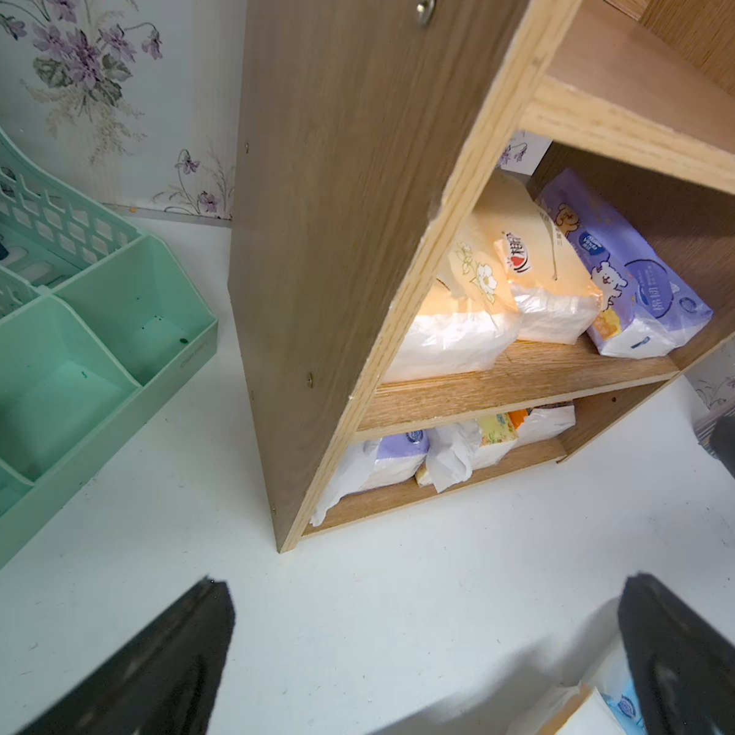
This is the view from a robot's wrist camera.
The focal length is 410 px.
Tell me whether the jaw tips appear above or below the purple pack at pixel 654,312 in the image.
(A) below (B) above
A

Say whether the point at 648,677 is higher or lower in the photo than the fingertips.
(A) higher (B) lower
B

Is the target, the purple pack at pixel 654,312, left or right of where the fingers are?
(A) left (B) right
B

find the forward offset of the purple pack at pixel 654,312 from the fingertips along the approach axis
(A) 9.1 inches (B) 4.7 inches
A

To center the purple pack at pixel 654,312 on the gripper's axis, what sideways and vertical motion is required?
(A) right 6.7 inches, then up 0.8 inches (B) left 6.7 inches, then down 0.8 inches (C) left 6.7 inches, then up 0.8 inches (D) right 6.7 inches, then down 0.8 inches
D

